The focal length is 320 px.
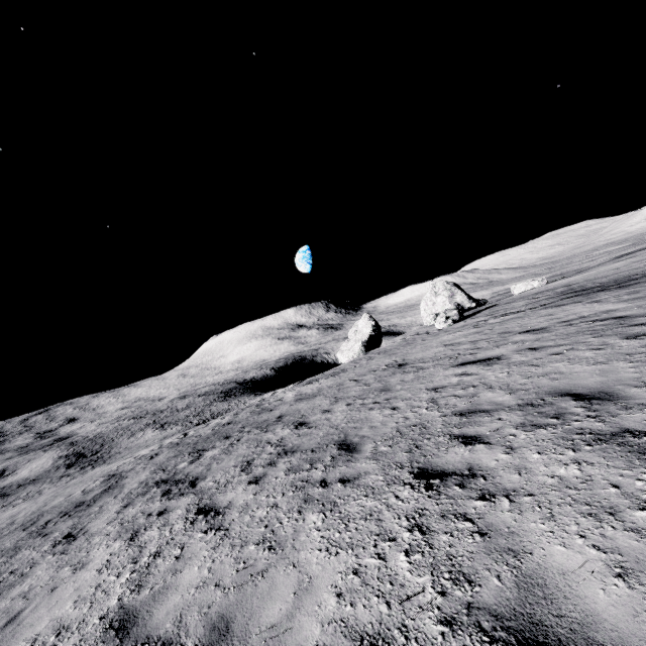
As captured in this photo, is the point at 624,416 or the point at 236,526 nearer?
the point at 624,416

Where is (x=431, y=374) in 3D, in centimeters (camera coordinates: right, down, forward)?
(334, 160, 995)

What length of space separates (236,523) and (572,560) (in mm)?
4238

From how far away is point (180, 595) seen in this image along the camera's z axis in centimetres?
379

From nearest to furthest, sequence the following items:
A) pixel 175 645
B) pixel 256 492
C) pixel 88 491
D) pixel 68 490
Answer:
pixel 175 645, pixel 256 492, pixel 88 491, pixel 68 490

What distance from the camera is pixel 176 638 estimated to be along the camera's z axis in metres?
3.19

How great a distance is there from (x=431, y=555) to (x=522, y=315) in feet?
48.7

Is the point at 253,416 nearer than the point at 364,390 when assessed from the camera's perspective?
No

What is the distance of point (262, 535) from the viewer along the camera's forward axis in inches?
173

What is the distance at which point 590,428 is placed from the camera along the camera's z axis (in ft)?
13.6

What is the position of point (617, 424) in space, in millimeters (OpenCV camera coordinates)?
(3669, 1265, 4027)

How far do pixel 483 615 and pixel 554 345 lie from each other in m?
7.55

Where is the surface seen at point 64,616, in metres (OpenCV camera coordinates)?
(-3.43, 3.88, 4.28)

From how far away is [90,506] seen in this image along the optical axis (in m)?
9.23

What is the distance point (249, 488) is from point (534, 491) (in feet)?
15.4

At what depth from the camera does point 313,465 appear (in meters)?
6.09

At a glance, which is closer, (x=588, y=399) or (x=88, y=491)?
(x=588, y=399)

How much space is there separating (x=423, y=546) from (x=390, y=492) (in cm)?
110

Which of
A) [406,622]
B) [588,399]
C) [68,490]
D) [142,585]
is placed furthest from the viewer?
[68,490]

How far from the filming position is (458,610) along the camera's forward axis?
2506 mm

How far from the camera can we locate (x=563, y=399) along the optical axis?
5176 mm

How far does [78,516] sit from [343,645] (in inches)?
371

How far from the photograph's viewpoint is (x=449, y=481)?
161 inches
